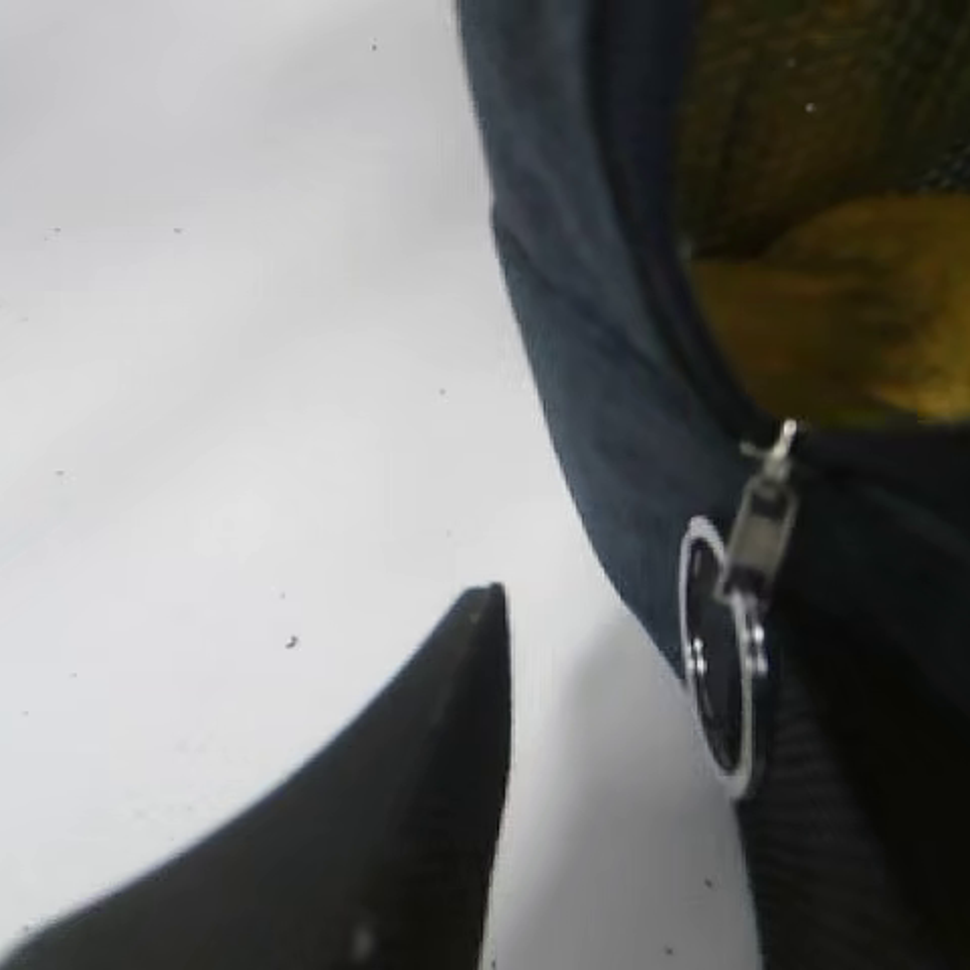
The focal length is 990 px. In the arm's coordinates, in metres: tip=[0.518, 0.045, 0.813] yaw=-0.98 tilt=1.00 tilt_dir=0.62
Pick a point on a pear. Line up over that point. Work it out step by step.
Pear: pixel (948, 308)
Going straight down, the gripper lands at: (633, 768)
Gap right in the picture ≈ 0.047 m
Gap up in the picture ≈ 0.045 m
Picture right, in the arm's axes = (cos(yaw), sin(yaw)) = (cos(-0.98), sin(-0.98)) = (0.557, -0.830)
Picture up, in the arm's axes = (-sin(yaw), cos(yaw)) = (0.830, 0.557)
Move = gap right * picture right + gap up * picture up = 0.047 * (0.557, -0.830) + 0.045 * (0.830, 0.557) = (0.064, -0.014) m
Target = tip + move = (0.518, 0.045) + (0.064, -0.014) = (0.582, 0.031) m
Length of the move = sqrt(0.064^2 + (-0.014)^2) = 0.066 m
Already lined up (within 0.02 m)? 0.066 >= 0.02, so no
